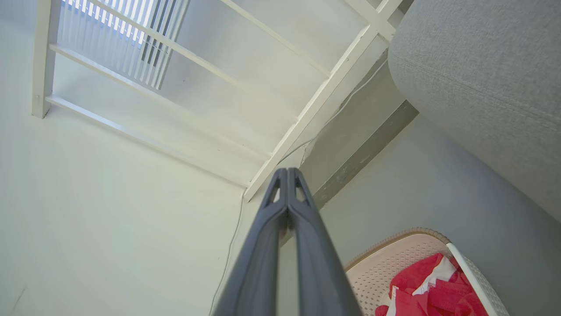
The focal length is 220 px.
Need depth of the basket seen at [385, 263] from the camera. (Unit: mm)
387 millimetres.
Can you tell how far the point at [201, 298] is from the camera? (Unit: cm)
82.4 centimetres.
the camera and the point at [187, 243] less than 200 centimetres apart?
Yes.
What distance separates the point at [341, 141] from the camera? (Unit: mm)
764 millimetres.
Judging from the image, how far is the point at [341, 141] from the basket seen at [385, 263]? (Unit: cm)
45.3 centimetres.
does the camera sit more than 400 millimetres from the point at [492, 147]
No.
